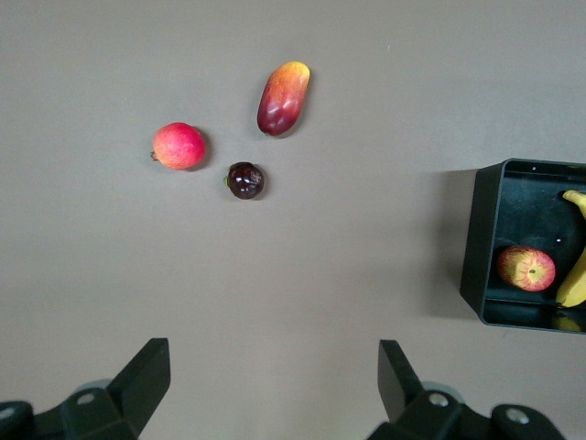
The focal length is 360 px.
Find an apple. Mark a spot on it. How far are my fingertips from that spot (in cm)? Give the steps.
Where the fingertips would meet: at (273, 358), depth ~ 16.4 cm
Apple: at (526, 268), depth ~ 53.6 cm
Forward = object depth - fingertip depth = 53.6 - 16.4 = 37.2 cm
Right of the fingertips ~ 36.1 cm
Down from the fingertips ~ 0.5 cm
Straight-line distance = sqrt(forward**2 + right**2 + down**2) = sqrt(37.2**2 + 36.1**2 + 0.5**2) = 51.8 cm
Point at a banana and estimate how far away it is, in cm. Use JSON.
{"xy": [570, 295], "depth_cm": 56.9}
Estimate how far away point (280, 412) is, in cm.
65.9
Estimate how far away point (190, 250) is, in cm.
63.3
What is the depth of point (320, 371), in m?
0.644
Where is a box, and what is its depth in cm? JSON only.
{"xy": [519, 208], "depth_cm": 59.1}
